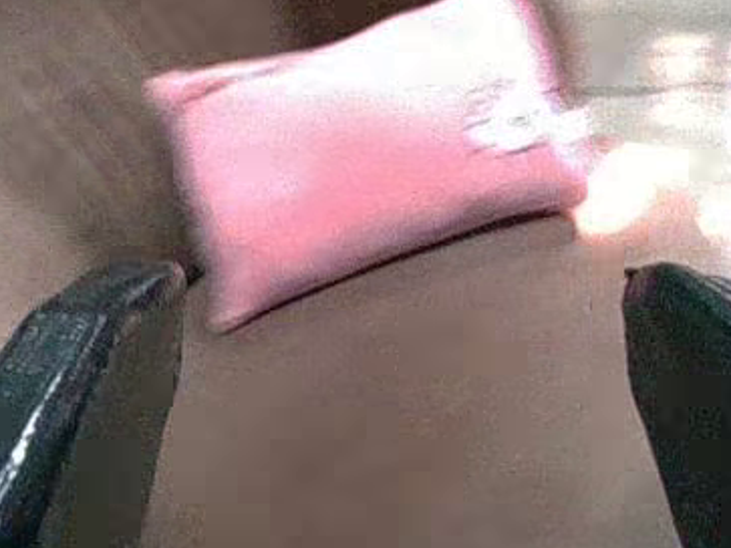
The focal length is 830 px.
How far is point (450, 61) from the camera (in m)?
0.766
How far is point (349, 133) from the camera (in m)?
0.730
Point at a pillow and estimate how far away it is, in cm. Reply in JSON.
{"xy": [337, 158], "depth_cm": 72.7}
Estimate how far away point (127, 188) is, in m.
0.802
